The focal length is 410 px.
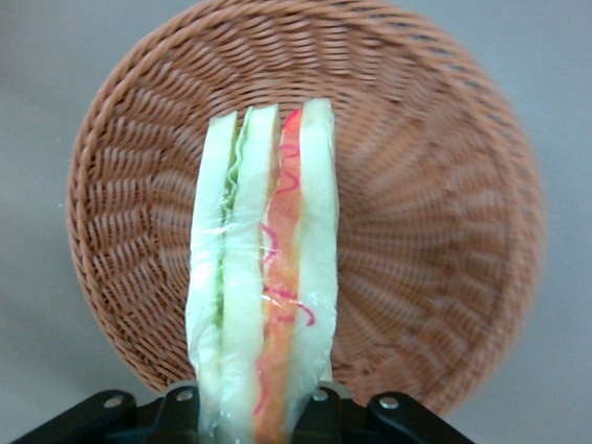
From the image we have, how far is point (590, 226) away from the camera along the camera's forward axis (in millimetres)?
265

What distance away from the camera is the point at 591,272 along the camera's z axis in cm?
27.1

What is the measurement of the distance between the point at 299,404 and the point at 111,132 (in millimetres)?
217

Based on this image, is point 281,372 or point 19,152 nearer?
point 281,372

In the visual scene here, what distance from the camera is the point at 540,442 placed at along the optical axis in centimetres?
30.5

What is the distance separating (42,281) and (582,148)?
427 mm

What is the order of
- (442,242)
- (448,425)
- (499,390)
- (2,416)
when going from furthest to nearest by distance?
1. (2,416)
2. (499,390)
3. (442,242)
4. (448,425)

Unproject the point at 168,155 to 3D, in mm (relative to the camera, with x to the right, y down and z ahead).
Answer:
(-92, -47, 292)

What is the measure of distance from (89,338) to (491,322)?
32.7cm

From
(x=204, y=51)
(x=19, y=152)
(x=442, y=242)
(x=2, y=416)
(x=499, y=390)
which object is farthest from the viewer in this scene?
(x=2, y=416)

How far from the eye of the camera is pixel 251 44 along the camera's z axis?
9.60 inches

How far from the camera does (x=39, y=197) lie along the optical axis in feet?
1.09

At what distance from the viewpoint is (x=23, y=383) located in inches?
15.04

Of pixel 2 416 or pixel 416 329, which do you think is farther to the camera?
pixel 2 416

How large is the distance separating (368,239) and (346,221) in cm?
2.0

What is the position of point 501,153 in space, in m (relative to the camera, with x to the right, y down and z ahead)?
(0.108, -0.036, 0.212)

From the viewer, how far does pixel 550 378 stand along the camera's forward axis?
0.960ft

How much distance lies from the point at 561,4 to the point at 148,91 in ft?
0.83

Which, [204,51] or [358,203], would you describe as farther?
[358,203]

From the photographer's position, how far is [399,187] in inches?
10.53

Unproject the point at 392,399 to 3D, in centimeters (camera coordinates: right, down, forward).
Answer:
(2.7, 4.9, 11.0)

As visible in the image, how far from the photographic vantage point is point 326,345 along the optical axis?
115 millimetres

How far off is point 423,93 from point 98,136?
198 millimetres
